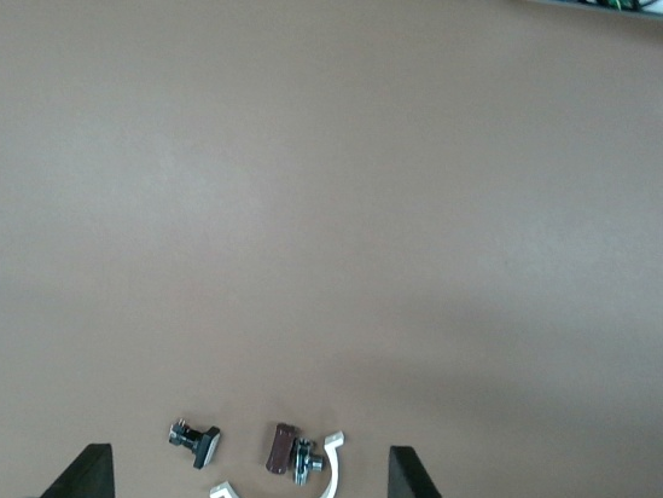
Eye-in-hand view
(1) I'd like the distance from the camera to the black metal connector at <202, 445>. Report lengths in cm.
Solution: About 62 centimeters.
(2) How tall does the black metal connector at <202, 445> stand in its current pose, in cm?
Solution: About 3 centimeters.
